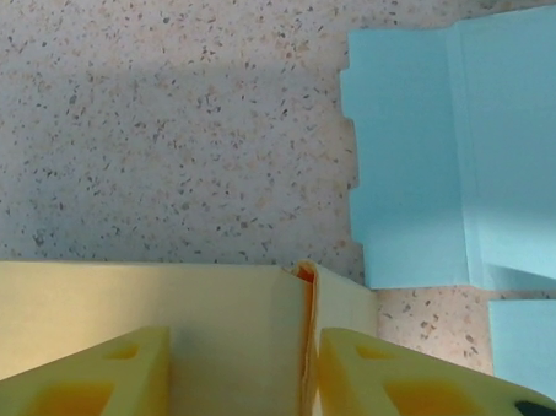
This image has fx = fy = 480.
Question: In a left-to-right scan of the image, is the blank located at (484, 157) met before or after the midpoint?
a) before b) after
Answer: b) after

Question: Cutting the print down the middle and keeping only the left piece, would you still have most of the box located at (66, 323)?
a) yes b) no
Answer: a) yes

